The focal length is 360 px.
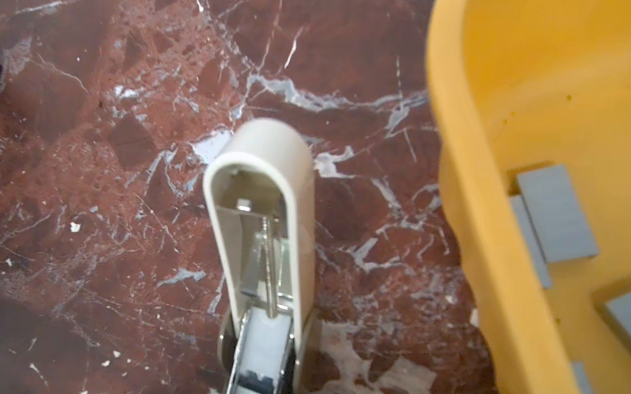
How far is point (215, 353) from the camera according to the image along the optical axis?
128 mm

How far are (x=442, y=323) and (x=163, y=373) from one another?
101 mm

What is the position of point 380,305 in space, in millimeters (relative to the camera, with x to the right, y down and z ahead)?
(21, 35, 129)

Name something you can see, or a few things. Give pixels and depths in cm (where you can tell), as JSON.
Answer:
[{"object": "table", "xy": [95, 142], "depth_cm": 17.6}, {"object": "beige stapler", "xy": [261, 233], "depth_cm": 9.0}, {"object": "yellow tray", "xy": [461, 209]}]

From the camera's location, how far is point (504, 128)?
5.55 inches

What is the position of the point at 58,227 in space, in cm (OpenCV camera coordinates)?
(-12.7, 1.3, 16.0)

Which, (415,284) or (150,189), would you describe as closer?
(415,284)

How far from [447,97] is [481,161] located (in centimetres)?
1.4

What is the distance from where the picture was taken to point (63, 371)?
132 millimetres

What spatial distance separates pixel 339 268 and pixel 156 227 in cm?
8.1

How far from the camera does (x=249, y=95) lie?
0.17 metres

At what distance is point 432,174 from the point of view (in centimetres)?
14.4

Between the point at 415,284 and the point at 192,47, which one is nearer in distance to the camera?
the point at 415,284

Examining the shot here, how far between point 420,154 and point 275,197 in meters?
0.08

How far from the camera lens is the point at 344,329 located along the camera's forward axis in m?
0.13

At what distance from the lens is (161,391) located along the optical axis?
0.12 meters

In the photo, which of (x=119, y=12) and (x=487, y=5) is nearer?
(x=487, y=5)

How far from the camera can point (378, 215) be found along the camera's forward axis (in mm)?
141
